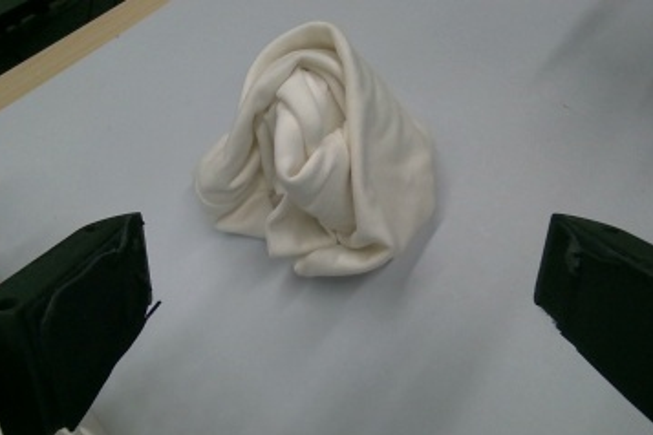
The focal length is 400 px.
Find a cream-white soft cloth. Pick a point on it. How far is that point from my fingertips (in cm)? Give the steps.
Where the fingertips would meet: pixel (348, 226), depth ≈ 11.2 cm
Cream-white soft cloth: pixel (313, 181), depth ≈ 17.5 cm
Ahead = object depth - fingertip depth = 17.5 - 11.2 = 6.3 cm
Right of the fingertips ≈ -1.0 cm
Down from the fingertips ≈ -1.9 cm
Straight-line distance = √(ahead² + right² + down²) = √(6.3² + (-1.0)² + (-1.9)²) = 6.7 cm
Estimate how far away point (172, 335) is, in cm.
20.9
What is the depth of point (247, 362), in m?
0.197
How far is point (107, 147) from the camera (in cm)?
29.5
